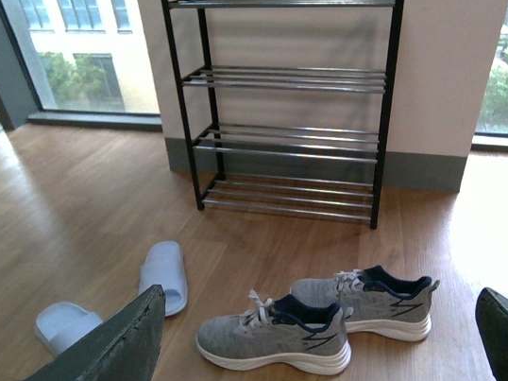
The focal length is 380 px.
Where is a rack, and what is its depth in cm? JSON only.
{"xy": [226, 145], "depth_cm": 121.2}
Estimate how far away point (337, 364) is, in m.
0.641
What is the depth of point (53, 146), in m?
1.500
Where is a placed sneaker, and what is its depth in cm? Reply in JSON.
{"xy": [391, 307], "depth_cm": 68.9}
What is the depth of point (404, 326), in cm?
69.0
